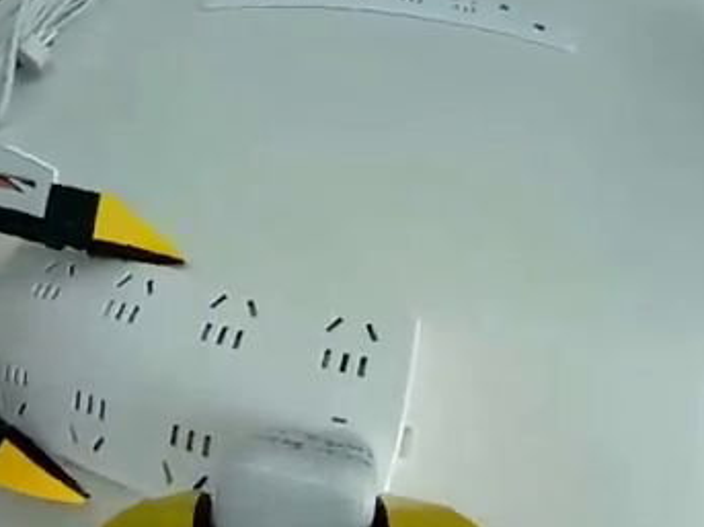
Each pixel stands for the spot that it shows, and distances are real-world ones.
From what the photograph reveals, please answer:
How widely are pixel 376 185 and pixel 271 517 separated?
16.3 cm

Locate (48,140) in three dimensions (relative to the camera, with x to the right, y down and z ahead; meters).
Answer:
(-0.206, -0.094, 0.241)

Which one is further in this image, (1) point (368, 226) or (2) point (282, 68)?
(2) point (282, 68)

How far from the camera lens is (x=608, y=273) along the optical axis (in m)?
0.193

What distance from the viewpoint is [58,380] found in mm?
143

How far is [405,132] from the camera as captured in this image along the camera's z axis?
229mm

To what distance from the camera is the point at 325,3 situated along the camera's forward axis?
0.291 metres

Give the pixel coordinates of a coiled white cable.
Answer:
[46,19]

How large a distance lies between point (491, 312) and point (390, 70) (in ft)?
0.526

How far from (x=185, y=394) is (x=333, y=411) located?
5.3 cm

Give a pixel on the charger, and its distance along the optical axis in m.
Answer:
[292, 511], 0.085 m

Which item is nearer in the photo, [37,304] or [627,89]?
[37,304]

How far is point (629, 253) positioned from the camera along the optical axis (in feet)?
0.651

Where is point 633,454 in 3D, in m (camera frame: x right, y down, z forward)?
(0.134, 0.081, 0.155)

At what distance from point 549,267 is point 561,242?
1.7cm

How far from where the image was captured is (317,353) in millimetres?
148

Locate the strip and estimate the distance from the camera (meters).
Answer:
(210,357), 0.146 meters

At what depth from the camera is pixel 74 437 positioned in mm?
137

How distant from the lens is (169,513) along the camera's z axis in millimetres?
81

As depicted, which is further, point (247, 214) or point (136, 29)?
point (136, 29)
